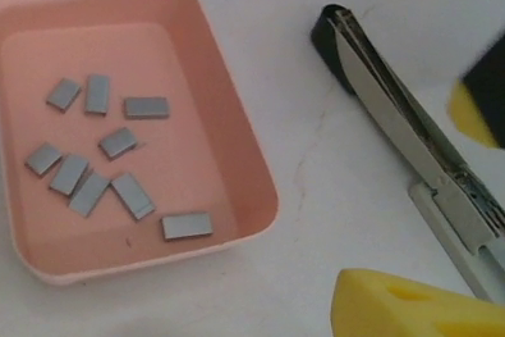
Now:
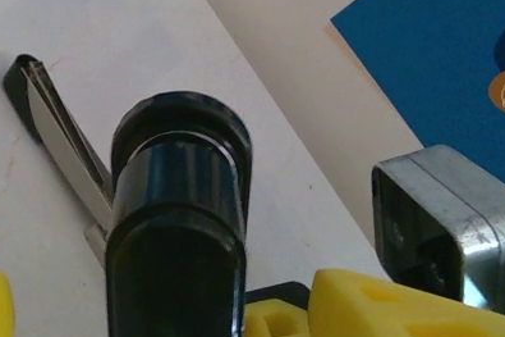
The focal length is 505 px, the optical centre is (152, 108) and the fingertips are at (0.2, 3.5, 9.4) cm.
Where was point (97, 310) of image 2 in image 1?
[425, 275]
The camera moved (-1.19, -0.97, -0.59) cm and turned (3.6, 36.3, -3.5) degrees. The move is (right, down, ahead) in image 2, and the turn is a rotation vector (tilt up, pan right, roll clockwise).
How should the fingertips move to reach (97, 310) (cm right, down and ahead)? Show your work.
In image 1: (425, 275)
Lens distortion: small, but the parallax is too slight for a reliable depth
Estimated depth ≈ 32.6 cm
Right of the camera = (x - centre x) · depth / focal length = (97 - 152) · 32.6 / 505 = -3.6 cm
Down from the camera = (y - centre y) · depth / focal length = (310 - 108) · 32.6 / 505 = 13.0 cm
Offset = (right, down, depth) - fingertips = (-3.6, 13.0, 32.6) - (0.2, 3.5, 9.4) = (-3.8, 9.5, 23.2) cm
Between the fingers? no
